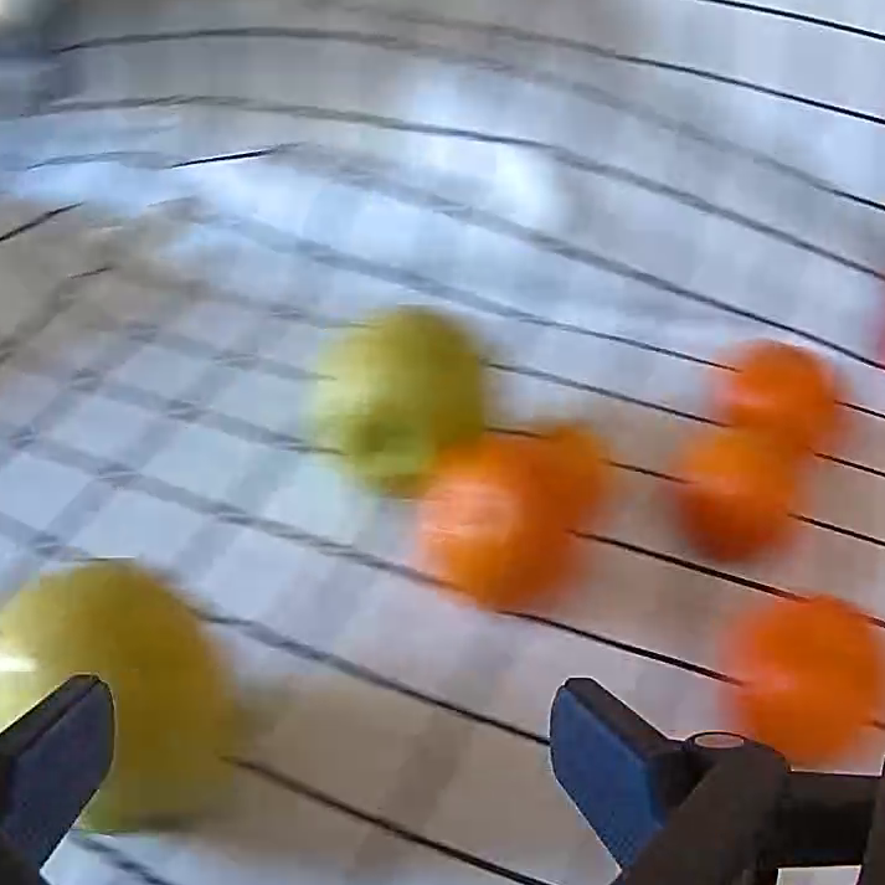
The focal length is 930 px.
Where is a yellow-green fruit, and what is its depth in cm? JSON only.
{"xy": [107, 621], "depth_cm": 19.0}
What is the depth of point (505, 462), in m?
0.24
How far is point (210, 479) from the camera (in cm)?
31.0
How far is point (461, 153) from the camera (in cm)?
37.5
